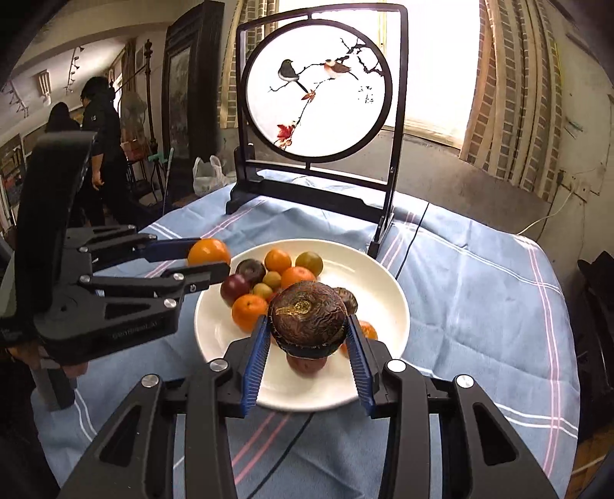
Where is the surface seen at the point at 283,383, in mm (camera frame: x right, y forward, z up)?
(-26, 217, -124)

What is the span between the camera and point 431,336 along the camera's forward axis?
0.26 meters

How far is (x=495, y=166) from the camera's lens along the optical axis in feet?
1.90

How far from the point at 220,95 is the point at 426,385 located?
135.8cm

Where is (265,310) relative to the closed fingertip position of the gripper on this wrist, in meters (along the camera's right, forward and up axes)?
(-0.050, 0.134, -0.019)

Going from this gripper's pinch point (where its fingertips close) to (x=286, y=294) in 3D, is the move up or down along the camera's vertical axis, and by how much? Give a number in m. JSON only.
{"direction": "up", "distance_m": 0.020}

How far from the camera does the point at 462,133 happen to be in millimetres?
742

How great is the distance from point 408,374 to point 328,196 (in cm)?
42.7

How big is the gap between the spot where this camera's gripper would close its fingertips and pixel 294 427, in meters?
0.14

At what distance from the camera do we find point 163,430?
49mm

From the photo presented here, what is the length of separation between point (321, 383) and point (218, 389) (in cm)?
17.6

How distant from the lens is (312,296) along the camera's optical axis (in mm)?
116

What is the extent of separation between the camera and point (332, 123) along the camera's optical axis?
37.4 cm

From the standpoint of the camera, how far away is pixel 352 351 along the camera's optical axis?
0.321ft

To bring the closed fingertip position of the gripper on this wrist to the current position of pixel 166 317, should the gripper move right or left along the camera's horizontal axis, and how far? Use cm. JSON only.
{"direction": "left", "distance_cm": 7.0}

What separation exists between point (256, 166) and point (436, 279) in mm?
437

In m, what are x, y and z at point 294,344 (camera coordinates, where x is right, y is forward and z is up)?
(-0.007, 0.105, -0.039)

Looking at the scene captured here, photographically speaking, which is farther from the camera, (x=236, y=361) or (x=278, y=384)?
(x=278, y=384)

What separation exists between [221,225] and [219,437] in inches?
18.29

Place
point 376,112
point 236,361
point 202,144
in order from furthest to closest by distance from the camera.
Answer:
point 202,144 > point 376,112 > point 236,361

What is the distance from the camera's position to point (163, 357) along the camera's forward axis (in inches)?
9.02

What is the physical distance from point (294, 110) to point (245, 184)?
8.75 inches

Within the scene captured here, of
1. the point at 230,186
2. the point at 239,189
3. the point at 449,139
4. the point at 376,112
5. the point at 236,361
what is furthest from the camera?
the point at 449,139

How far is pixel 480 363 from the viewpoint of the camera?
22.4cm

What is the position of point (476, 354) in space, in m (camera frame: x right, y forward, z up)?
(0.219, 0.235, -0.122)
